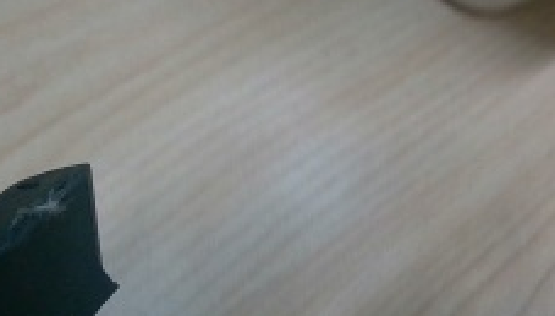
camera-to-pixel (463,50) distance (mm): 169
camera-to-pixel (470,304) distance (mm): 124
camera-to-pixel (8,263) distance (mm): 68
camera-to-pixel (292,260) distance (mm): 130
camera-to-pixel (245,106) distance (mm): 156
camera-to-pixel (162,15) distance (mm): 177
